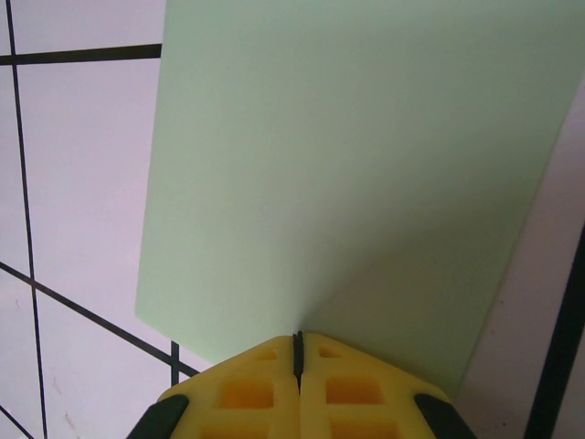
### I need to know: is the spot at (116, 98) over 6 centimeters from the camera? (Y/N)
Y.

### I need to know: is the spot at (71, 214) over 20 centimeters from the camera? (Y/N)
N.

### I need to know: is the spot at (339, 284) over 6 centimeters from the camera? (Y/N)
Y.

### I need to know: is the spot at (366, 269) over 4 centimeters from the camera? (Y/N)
Y.

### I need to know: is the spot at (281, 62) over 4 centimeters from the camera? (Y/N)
Y.

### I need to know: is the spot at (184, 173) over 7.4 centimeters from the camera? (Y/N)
Y.

